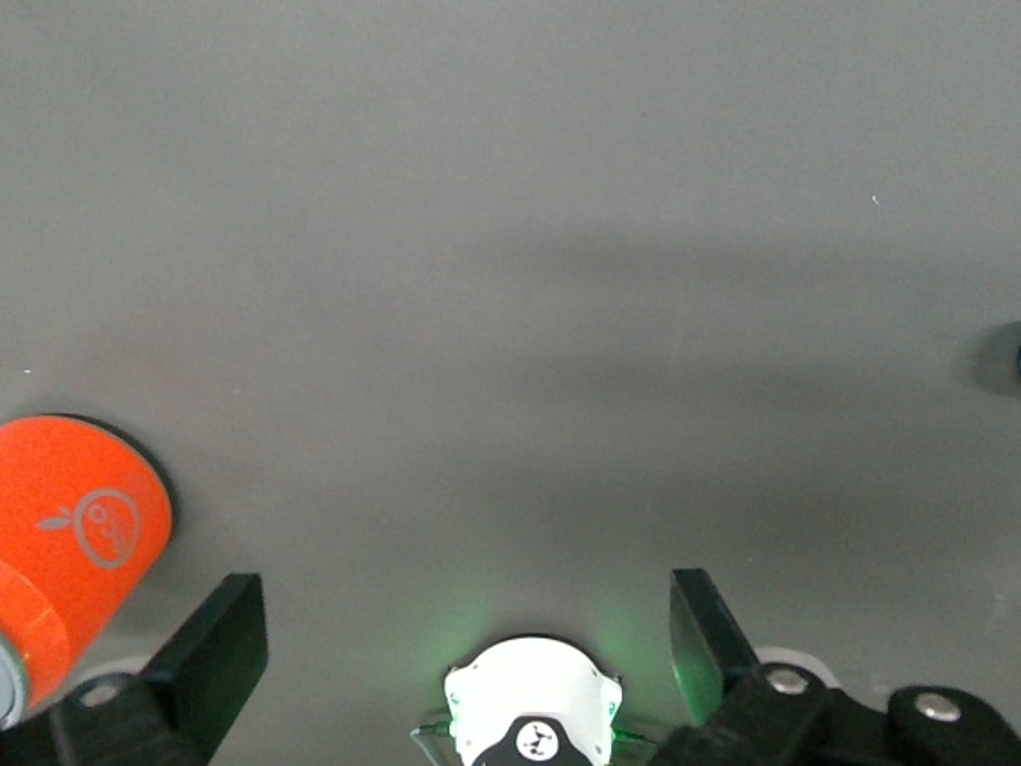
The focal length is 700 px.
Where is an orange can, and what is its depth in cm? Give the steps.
Pixel: (51, 515)
Edge pixels: (53, 416), (53, 691)
Apparent size = 691 − 416 = 275 px
Real size ≈ 22.8 cm
Depth = focal length × real size / apparent size = 700 × 22.8 / 275 = 58.0 cm
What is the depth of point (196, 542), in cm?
68.6
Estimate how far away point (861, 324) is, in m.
0.57
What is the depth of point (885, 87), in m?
0.50
